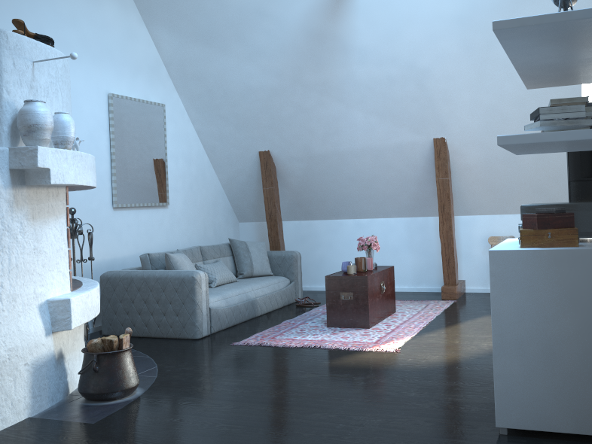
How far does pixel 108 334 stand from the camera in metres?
6.45

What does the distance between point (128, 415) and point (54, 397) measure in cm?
63

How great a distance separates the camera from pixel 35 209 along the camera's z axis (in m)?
4.22

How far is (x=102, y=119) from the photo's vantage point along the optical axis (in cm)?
689

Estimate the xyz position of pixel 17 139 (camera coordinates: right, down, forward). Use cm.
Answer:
(-169, -50, 412)

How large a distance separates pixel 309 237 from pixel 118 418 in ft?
17.6

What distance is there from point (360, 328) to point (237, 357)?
55.7 inches

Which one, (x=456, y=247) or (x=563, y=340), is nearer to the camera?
(x=563, y=340)

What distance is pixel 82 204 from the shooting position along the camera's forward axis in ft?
21.7

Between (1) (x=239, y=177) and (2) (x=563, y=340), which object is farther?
(1) (x=239, y=177)

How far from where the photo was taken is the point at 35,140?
4040 millimetres

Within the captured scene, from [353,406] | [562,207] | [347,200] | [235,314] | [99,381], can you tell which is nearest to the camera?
[562,207]

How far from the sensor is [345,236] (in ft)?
29.0

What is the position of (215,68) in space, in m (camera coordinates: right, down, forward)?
(-0.93, -1.78, 7.72)

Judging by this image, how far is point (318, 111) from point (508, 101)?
7.01 ft

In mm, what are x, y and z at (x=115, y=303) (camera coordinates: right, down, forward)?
(-1697, 768, 6394)

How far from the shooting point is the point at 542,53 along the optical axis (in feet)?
9.69

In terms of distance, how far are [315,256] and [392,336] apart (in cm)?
333

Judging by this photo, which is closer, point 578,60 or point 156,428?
point 578,60

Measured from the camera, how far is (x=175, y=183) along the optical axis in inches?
317

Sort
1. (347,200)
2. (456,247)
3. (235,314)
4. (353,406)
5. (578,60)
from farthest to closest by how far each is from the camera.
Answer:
(347,200) > (456,247) > (235,314) > (353,406) > (578,60)

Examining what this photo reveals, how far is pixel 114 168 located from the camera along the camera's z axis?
6.99 m

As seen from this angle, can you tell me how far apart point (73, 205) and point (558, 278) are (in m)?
4.77
